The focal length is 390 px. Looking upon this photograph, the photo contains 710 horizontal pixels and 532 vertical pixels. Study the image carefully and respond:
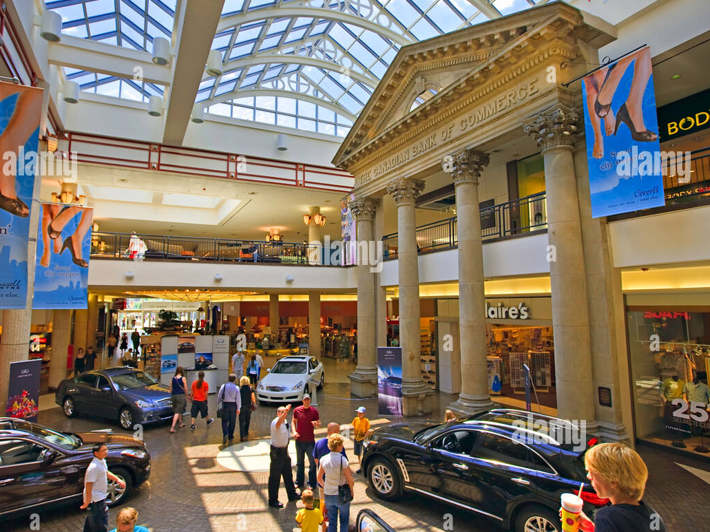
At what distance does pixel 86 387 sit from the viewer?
35.4 ft

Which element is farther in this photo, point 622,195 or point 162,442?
point 162,442

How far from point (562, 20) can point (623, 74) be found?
2108 millimetres

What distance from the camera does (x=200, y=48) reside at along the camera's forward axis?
1021 cm

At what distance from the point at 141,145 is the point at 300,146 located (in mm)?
7257

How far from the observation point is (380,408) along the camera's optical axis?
11600 millimetres

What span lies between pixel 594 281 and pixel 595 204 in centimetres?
179

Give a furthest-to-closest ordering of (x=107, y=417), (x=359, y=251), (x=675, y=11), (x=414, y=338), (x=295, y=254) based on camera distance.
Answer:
(x=295, y=254), (x=359, y=251), (x=414, y=338), (x=107, y=417), (x=675, y=11)

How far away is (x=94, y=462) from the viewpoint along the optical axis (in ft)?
16.0

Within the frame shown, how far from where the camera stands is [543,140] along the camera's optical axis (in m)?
9.38

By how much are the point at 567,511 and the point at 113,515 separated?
21.7ft

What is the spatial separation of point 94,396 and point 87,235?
4.64 m

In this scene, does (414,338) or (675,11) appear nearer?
(675,11)

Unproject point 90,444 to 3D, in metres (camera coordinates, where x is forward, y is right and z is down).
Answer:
(6.40, -4.55, 3.08)

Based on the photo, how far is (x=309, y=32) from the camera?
18083mm

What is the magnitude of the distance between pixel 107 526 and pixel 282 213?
20499 millimetres

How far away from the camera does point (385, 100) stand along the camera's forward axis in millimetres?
14231

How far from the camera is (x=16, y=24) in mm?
8831

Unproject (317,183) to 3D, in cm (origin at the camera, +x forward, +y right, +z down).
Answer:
(2022, -194, -420)

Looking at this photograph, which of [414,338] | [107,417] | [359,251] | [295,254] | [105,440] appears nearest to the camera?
[105,440]

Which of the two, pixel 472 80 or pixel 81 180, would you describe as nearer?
pixel 472 80

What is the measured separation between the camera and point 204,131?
1796cm

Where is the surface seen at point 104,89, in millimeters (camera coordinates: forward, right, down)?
(17192, -10999, -7708)
